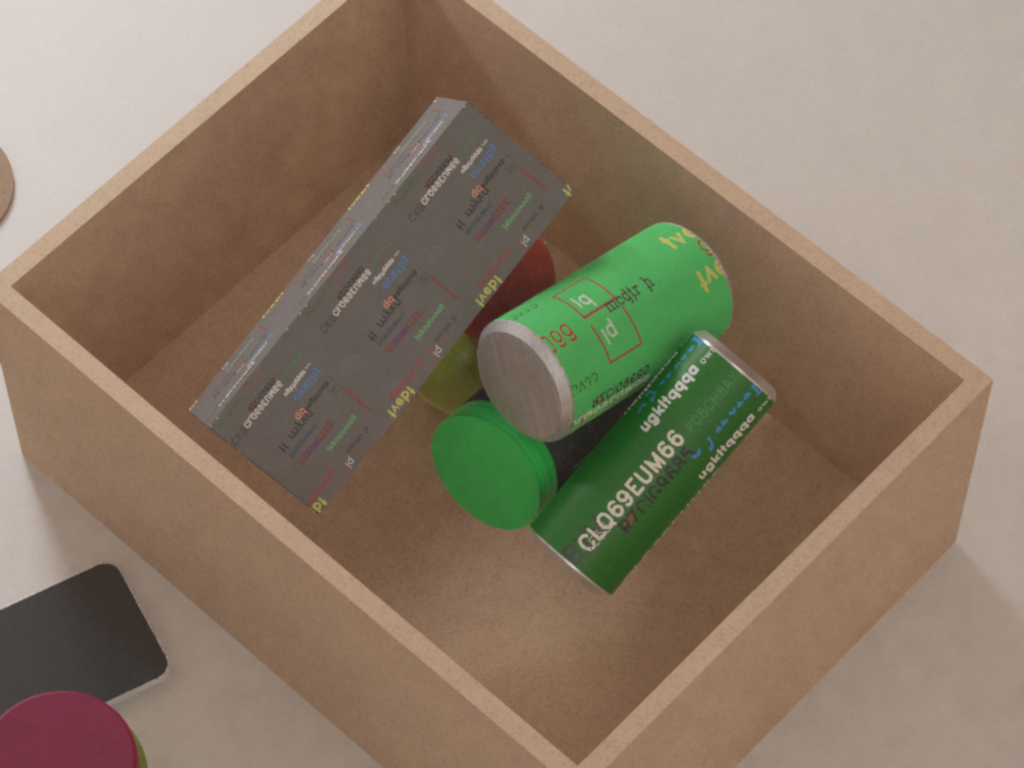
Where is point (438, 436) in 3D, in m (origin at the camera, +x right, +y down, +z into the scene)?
(-0.037, 0.026, 1.796)

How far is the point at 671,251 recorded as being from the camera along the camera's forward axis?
177.3 centimetres

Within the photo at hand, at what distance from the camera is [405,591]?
1.877 meters

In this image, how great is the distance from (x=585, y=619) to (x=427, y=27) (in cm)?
32.8

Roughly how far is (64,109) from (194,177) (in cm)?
20.7

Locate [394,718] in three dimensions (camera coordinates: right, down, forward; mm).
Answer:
(-58, 164, 1761)

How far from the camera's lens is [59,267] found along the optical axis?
5.911 feet

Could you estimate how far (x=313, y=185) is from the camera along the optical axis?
77.51 inches

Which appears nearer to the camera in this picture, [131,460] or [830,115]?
[131,460]

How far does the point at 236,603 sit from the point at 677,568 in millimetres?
236

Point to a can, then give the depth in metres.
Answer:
(651, 464), 1.738 metres

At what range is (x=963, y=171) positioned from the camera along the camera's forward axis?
2014 millimetres

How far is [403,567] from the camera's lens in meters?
1.884

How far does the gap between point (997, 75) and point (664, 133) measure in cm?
30.5

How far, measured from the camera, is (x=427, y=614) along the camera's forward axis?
6.135 ft

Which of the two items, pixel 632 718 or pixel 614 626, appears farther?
pixel 614 626

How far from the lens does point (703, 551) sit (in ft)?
6.197
